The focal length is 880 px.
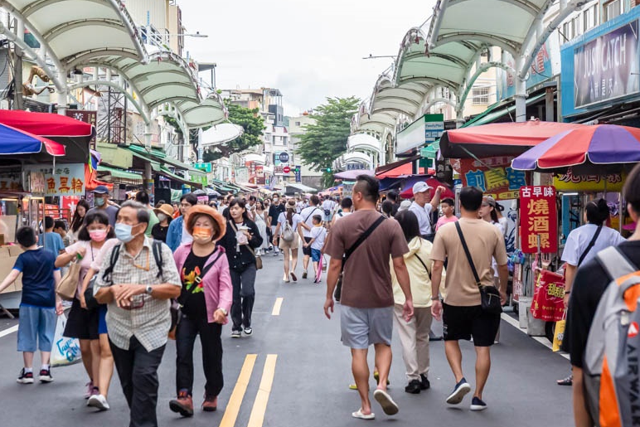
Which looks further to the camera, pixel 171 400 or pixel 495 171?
pixel 495 171

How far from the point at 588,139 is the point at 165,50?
20.3 meters

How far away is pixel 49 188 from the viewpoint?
50.2 feet

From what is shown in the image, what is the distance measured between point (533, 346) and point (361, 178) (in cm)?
456

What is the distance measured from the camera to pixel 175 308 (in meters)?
7.14

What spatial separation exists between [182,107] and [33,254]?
1329 inches

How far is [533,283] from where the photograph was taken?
12.8 meters

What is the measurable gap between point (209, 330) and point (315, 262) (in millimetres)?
13398

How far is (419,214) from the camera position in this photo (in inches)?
551

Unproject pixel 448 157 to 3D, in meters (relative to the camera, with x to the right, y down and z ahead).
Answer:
(1.87, -0.82, 12.87)

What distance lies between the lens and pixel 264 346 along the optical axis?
1108 centimetres

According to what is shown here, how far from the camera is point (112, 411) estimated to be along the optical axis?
7.62 m

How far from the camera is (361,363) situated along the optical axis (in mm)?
7249

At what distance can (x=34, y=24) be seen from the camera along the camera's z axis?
20940 millimetres

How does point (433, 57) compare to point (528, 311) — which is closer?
point (528, 311)

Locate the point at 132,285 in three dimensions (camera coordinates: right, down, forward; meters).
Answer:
(-1.36, 0.52, 6.35)

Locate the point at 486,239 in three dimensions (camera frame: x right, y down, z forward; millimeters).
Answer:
(1451, 224, 7741)

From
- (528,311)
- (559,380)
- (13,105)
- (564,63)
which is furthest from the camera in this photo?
(13,105)

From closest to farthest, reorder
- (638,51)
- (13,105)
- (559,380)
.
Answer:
(559,380) < (638,51) < (13,105)

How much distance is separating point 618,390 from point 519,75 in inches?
642

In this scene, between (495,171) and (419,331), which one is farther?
(495,171)

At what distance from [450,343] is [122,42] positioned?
18.1 metres

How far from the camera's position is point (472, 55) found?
24.2 meters
